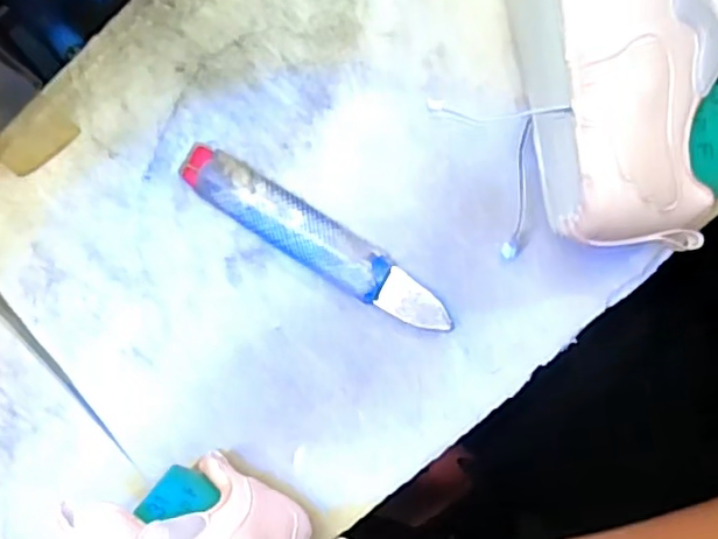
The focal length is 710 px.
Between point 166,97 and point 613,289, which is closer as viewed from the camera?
point 613,289

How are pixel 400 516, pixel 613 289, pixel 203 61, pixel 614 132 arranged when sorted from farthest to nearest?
pixel 400 516, pixel 203 61, pixel 613 289, pixel 614 132

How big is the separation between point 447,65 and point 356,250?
10.8 centimetres

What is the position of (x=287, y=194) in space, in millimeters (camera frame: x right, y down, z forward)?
(-38, -39, 386)

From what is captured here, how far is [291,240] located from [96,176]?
0.120m

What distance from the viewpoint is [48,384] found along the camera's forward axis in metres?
0.415

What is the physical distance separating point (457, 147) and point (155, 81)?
171 mm

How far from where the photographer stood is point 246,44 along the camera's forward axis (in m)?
0.399

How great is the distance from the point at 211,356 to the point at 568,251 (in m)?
0.202

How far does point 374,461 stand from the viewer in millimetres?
384

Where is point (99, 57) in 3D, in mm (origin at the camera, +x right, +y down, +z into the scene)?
(-144, -117, 414)

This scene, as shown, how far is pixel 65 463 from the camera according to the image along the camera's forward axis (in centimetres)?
41.0

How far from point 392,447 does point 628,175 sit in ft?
0.611

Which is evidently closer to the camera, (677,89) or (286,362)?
(677,89)

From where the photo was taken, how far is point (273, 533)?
330 mm

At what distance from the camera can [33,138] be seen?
419 millimetres

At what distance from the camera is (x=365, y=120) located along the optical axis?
38.7 centimetres

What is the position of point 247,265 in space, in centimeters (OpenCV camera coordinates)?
(-6.1, -0.2, 39.8)

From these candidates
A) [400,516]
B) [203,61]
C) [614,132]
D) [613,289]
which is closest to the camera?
[614,132]

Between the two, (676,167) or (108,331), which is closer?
(676,167)

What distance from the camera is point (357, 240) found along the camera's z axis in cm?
37.9

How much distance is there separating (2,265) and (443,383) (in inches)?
10.28

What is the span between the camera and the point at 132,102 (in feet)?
1.341
